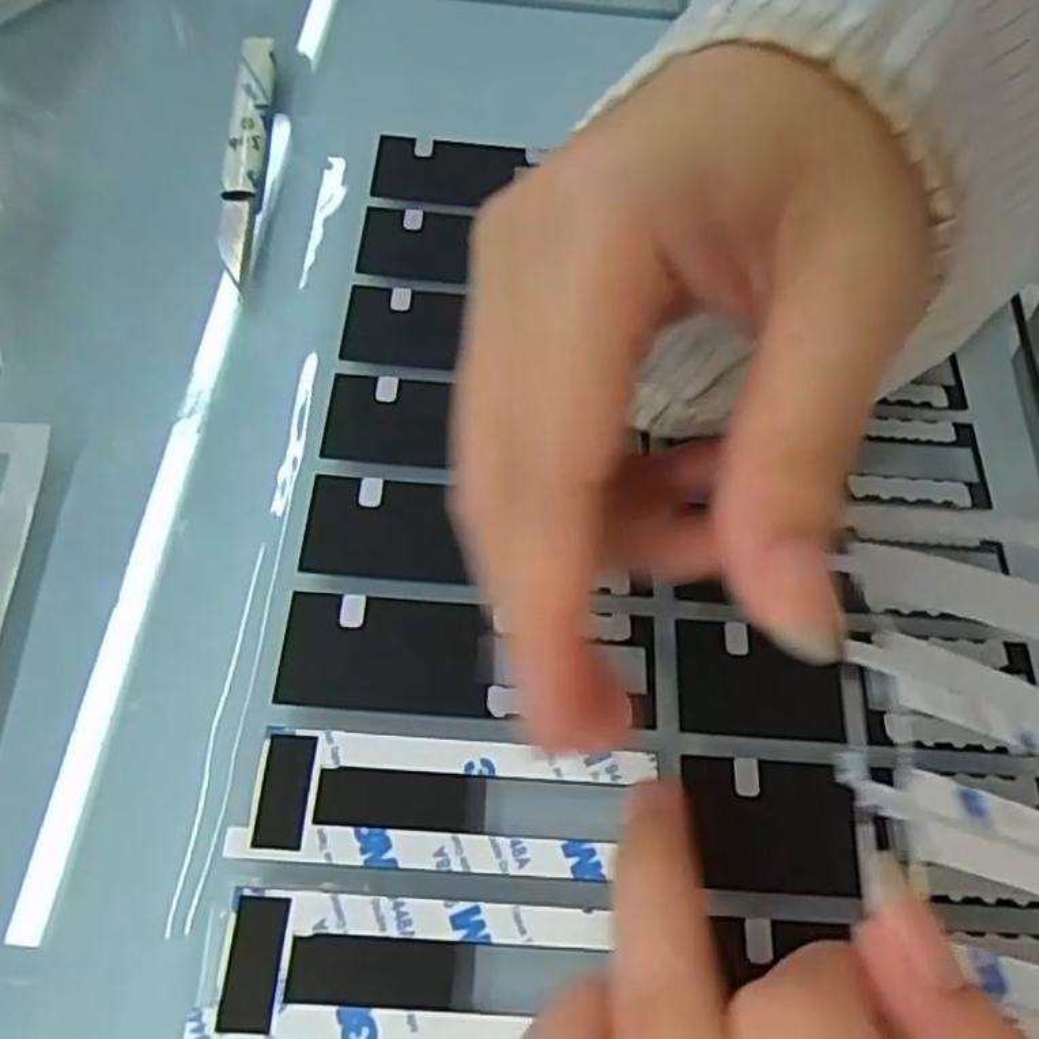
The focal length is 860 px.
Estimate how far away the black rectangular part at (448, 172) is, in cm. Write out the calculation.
Edge pixels: (376, 150), (528, 165)
Physical size across the view ≈ 4.9 cm
Size in pixels = sqrt((528 - 376)^2 + (165 - 150)^2) = 153 px
Depth = focal length * physical size / size in pixels = 860 * 4.9 / 153 = 27.5 cm
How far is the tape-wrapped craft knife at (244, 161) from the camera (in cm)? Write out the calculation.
Edge pixels: (261, 37), (231, 278)
Physical size across the view ≈ 7.8 cm
Size in pixels = sqrt((261 - 231)^2 + (278 - 37)^2) = 243 px
Depth = focal length * physical size / size in pixels = 860 * 7.8 / 243 = 27.6 cm
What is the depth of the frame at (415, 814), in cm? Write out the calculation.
Edge pixels: (254, 792), (617, 817)
Physical size across the view ≈ 7.9 cm
Size in pixels = sqrt((617 - 254)^2 + (817 - 792)^2) = 364 px
Depth = focal length * physical size / size in pixels = 860 * 7.9 / 364 = 18.7 cm
